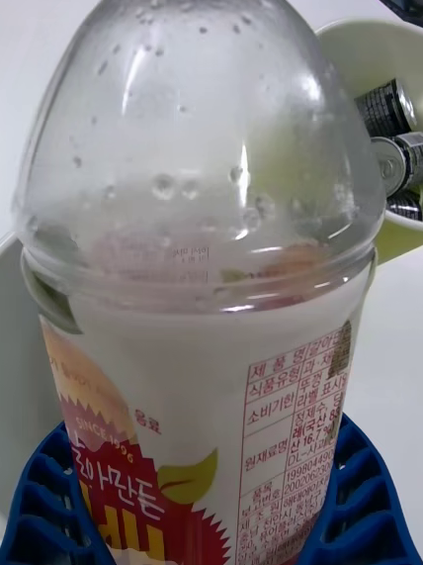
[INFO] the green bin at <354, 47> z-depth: 13.8 inches
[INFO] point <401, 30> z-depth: 13.5 inches
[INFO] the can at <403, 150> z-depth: 12.6 inches
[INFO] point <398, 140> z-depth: 12.8 inches
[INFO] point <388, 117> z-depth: 14.4 inches
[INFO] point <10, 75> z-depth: 20.1 inches
